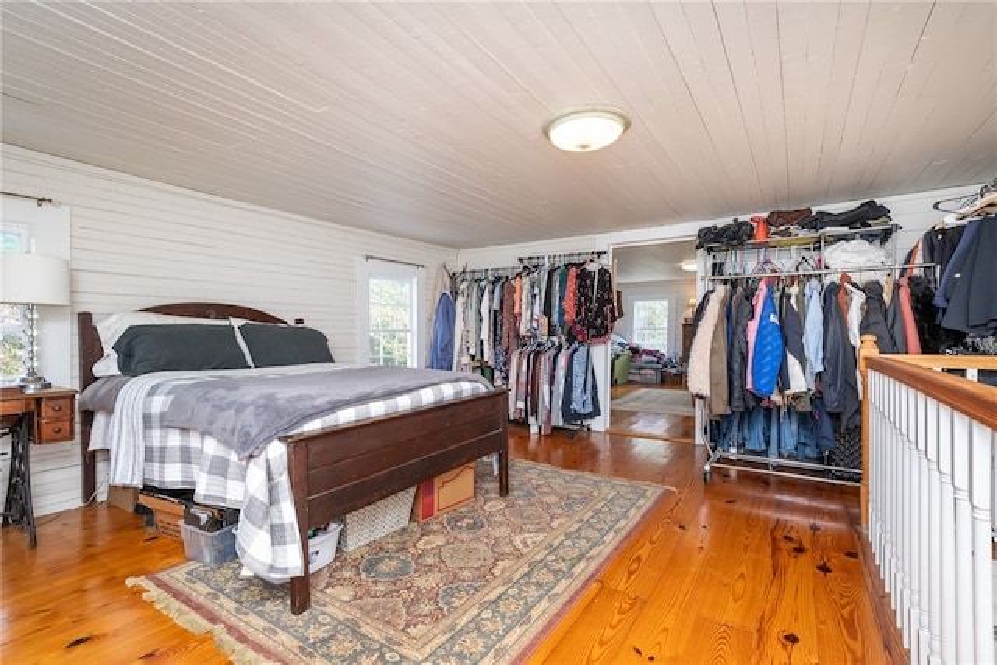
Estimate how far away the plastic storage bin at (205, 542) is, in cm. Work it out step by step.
Opposite edges: (182, 544), (236, 544)
Real size ≈ 25.9 cm
Size in pixels = 236 - 182 = 54 px
Focal length ≈ 450 px
Depth = focal length · real size / size in pixels = 450 · 25.9 / 54 = 215.8 cm
